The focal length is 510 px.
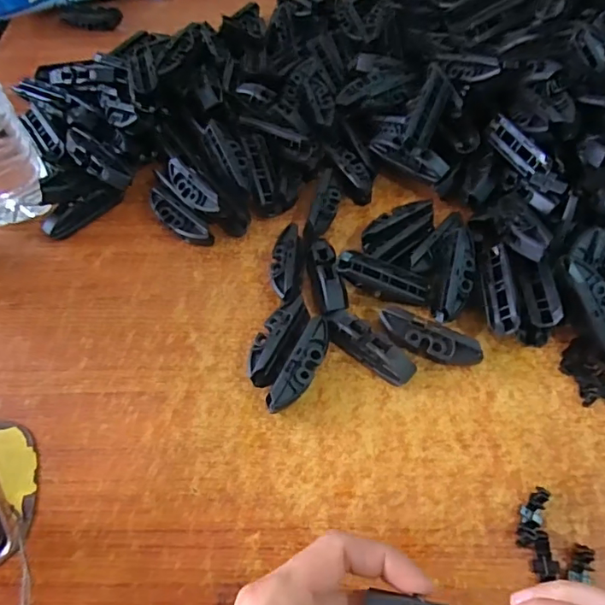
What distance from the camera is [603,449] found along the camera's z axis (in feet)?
1.04

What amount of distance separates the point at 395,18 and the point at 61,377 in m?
0.46

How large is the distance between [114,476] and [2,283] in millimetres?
192

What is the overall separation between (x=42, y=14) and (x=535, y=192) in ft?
2.00

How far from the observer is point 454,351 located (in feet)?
1.11

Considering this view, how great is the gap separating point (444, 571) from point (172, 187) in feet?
1.10

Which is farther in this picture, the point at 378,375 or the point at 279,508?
the point at 378,375

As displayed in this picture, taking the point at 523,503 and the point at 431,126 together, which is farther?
the point at 431,126

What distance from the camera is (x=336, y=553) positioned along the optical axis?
20.3 centimetres

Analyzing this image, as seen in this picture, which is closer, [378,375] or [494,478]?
[494,478]

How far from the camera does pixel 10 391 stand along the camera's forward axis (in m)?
0.35

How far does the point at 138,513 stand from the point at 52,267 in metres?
0.21

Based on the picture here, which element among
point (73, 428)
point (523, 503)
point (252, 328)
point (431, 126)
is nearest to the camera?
point (523, 503)

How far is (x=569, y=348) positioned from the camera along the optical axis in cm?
35.1

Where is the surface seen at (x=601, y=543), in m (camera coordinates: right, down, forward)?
(0.165, 0.134, 0.285)

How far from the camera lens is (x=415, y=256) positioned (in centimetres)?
37.9

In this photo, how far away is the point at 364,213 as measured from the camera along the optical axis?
0.44m

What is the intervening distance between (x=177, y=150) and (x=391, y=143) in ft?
0.63

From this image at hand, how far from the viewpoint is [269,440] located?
12.75 inches

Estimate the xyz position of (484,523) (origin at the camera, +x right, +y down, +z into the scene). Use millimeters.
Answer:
(104, 126, 293)

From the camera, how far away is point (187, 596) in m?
0.28

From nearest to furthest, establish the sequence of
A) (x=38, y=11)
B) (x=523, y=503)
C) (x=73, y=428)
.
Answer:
(x=523, y=503), (x=73, y=428), (x=38, y=11)

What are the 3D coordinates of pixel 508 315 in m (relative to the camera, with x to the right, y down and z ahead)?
(0.136, 0.009, 0.341)
